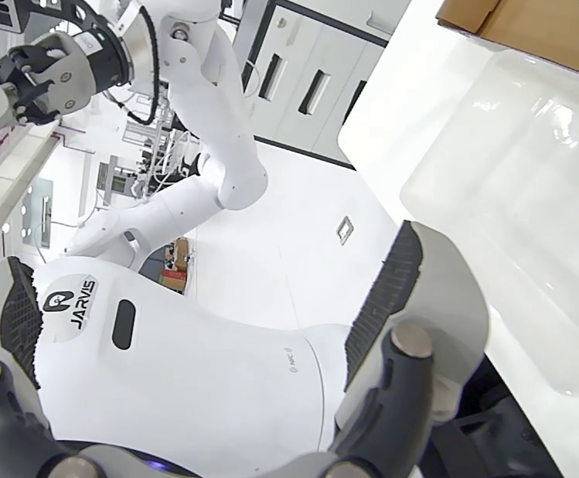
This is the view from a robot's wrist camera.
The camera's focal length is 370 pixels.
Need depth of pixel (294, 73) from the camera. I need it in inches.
39.6 in
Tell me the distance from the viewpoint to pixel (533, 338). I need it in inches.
17.1 in
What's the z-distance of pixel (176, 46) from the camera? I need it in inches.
14.5 in
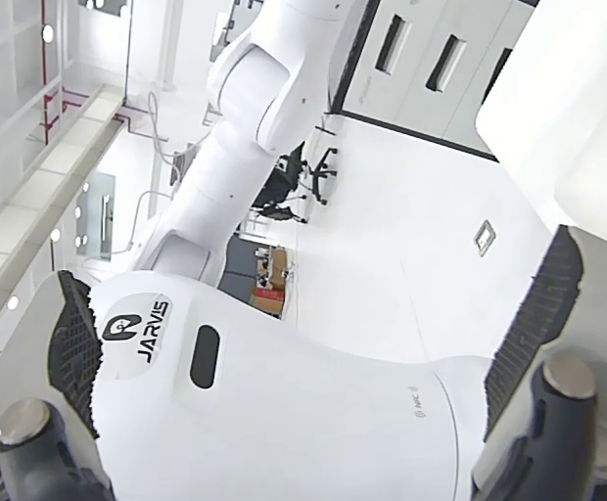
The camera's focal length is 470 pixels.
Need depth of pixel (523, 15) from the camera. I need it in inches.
37.9 in
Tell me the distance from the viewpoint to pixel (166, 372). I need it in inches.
15.9 in
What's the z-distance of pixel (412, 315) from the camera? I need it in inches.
102.7 in
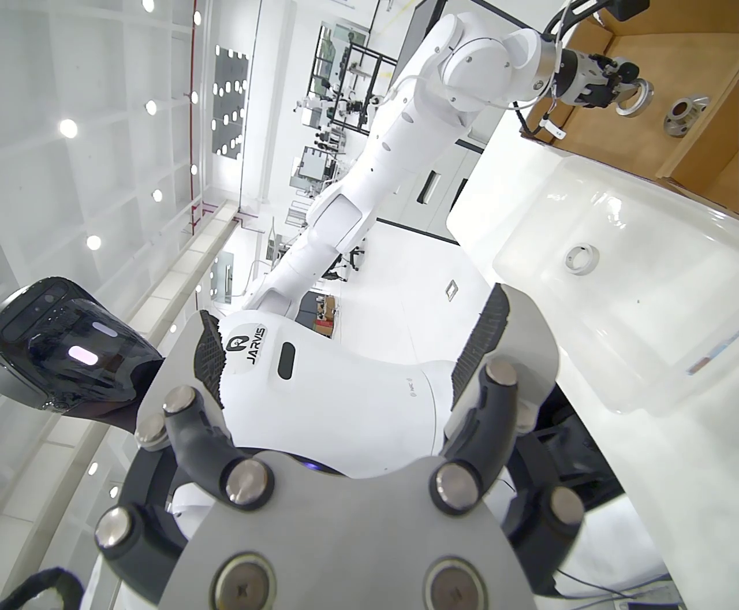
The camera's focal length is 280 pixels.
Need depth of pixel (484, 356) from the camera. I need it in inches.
3.2 in
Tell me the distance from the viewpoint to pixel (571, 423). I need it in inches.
18.8 in
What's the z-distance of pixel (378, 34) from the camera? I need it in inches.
155.3 in
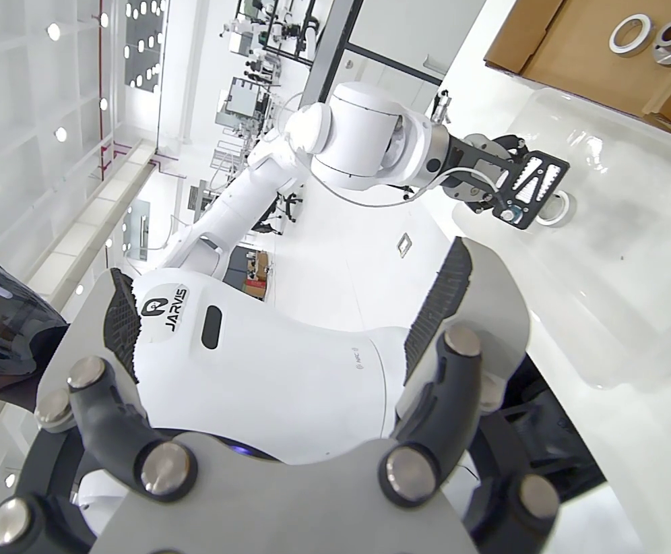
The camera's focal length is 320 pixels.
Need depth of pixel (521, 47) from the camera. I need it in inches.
20.5 in
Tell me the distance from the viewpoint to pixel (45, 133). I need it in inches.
144.3 in
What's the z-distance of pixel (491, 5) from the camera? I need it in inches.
25.1 in
